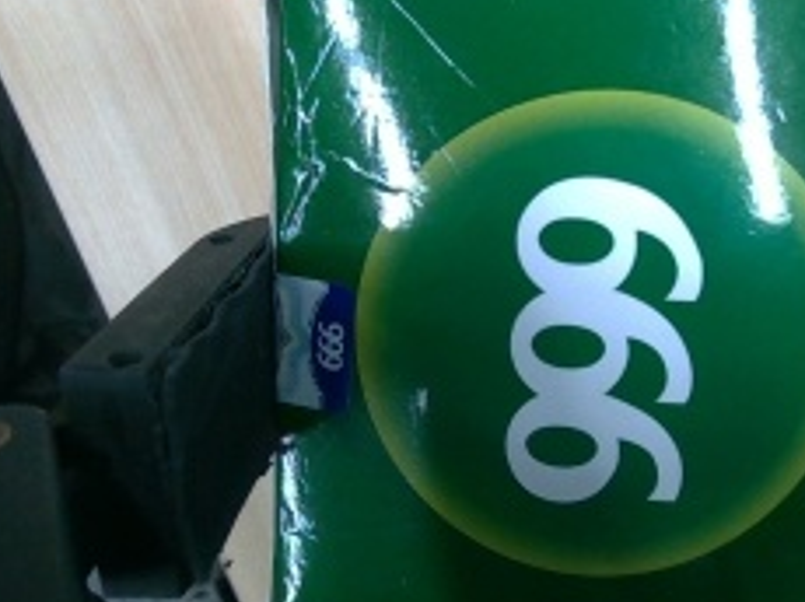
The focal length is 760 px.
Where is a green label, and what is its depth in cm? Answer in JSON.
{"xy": [607, 288], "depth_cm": 8.2}
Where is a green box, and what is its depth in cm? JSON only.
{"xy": [617, 127], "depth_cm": 7.9}
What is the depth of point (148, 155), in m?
0.282
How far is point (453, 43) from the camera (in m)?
0.079
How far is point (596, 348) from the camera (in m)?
0.083
